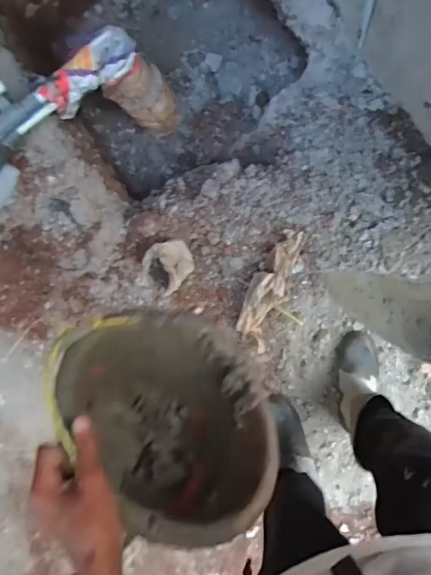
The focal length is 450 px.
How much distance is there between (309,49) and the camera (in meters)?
1.242

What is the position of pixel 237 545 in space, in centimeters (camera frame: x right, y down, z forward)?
(6.2, 71.1, 124.6)

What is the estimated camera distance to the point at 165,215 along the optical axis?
4.285ft

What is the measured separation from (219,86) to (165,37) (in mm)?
269

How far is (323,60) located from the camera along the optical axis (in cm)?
126.0

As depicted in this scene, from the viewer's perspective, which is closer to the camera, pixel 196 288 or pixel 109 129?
pixel 196 288

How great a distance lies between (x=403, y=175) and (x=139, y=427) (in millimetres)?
918

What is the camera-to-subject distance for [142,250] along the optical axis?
1.314 m

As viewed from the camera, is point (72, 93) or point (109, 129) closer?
point (72, 93)

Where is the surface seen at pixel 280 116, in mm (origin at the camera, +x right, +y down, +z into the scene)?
(189, -494, 1307)

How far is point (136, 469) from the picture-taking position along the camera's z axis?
0.664 m

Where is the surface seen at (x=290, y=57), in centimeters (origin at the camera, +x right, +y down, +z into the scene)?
(25.4, -78.4, 154.2)

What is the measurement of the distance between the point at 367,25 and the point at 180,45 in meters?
0.777

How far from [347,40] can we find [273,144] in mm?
329

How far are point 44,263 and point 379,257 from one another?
947 mm

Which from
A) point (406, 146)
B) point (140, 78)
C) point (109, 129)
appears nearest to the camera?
point (406, 146)

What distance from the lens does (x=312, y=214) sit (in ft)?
4.033

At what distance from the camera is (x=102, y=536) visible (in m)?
0.393

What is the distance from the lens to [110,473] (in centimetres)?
68.9

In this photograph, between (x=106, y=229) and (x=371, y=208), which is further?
(x=106, y=229)

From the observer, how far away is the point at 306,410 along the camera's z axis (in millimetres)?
1216

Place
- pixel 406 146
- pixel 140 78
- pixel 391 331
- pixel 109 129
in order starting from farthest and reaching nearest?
1. pixel 109 129
2. pixel 140 78
3. pixel 406 146
4. pixel 391 331

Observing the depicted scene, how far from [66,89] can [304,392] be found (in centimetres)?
101.5
